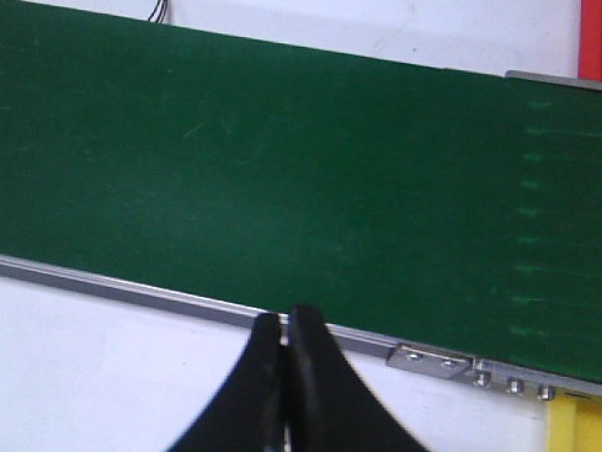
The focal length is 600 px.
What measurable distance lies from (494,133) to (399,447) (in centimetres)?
26.9

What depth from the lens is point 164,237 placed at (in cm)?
30.2

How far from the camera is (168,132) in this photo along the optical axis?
1.052 feet

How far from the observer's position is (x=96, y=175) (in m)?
0.314

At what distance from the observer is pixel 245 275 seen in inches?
11.61

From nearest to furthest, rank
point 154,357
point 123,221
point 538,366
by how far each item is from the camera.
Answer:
point 538,366, point 123,221, point 154,357

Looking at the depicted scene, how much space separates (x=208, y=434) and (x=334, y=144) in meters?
0.252

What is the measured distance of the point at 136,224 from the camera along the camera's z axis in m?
0.305

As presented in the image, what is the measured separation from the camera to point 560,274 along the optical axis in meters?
0.292

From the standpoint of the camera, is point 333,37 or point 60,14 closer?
point 60,14

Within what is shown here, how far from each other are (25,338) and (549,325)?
28.5 centimetres

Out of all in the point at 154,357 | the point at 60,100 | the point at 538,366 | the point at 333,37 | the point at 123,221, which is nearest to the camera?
the point at 538,366

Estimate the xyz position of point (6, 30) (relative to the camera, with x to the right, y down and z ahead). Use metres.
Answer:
(-0.171, -0.114, 0.345)

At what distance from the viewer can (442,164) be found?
12.24 inches

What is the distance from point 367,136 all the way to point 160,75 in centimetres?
12.0

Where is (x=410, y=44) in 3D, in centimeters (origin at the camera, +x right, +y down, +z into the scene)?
(7.6, -12.5, 41.6)

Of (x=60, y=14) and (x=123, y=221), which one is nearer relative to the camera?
(x=123, y=221)

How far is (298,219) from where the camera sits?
304 millimetres

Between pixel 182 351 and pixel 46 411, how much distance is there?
0.081 metres

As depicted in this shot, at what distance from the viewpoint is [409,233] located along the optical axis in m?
0.300

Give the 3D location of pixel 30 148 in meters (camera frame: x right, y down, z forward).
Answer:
(-0.145, -0.041, 0.320)

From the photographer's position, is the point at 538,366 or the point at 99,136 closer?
the point at 538,366

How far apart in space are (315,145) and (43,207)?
0.471 ft
